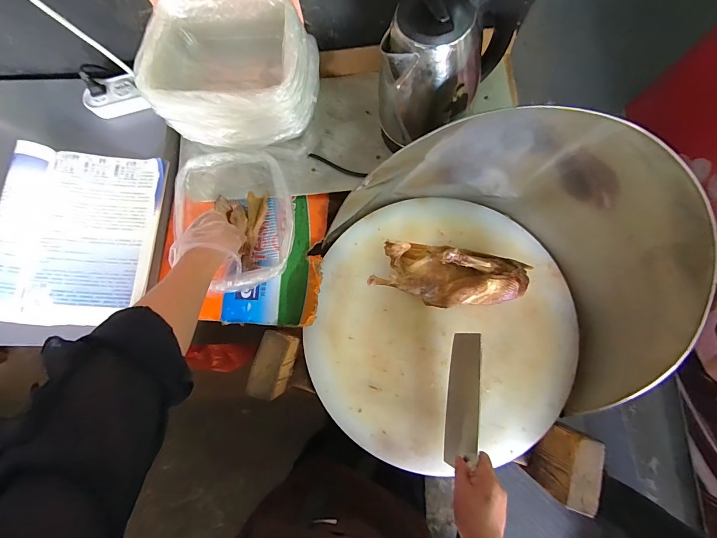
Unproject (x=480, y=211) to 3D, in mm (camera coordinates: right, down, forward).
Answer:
(225, -107, 644)

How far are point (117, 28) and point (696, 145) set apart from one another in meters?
1.605

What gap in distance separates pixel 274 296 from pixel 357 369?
7.57 inches

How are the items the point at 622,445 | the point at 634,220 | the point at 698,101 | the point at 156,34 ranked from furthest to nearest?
the point at 622,445 → the point at 698,101 → the point at 156,34 → the point at 634,220

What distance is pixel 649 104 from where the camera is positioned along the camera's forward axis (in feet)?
4.262

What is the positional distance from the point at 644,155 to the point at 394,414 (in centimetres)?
50.5

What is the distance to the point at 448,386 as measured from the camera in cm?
58.7

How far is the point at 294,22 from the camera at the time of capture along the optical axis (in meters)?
0.490

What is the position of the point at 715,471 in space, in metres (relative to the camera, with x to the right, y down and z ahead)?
(1.204, 0.683, 1.176)

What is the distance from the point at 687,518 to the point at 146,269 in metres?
1.947

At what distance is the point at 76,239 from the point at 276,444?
1.092m

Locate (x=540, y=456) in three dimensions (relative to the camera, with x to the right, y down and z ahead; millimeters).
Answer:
(304, 312, 581)

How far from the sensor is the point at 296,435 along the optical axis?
4.468ft

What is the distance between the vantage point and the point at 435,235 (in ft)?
2.133

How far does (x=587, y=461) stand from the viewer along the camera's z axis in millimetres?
512

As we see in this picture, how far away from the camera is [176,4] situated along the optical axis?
51.8 cm

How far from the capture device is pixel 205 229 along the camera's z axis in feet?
1.654

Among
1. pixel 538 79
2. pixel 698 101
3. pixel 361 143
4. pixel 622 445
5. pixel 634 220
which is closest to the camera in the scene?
pixel 634 220

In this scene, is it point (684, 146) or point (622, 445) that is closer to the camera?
point (684, 146)

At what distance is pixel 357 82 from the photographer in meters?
0.673

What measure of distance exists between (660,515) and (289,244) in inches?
47.89

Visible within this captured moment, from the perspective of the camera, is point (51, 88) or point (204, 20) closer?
point (204, 20)

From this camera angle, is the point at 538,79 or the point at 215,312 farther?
the point at 538,79
